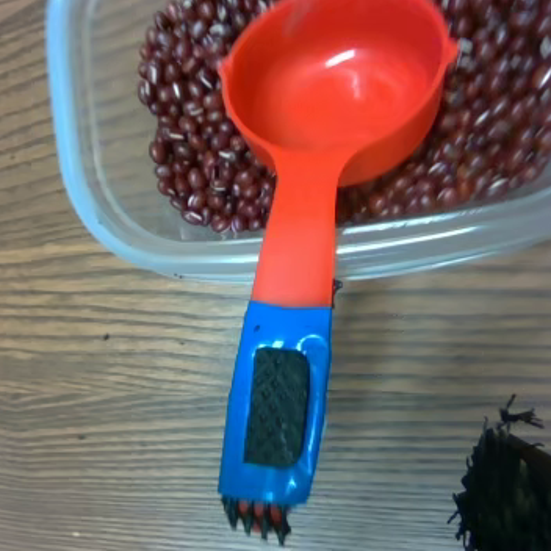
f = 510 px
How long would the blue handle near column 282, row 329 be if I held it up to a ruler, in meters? about 0.043 m
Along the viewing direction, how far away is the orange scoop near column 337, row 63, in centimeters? about 17.0 cm
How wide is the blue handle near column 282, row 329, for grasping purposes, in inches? about 0.9 in
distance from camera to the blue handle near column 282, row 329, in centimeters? about 12.1 cm
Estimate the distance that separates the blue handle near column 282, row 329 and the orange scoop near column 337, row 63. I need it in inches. about 3.9 in
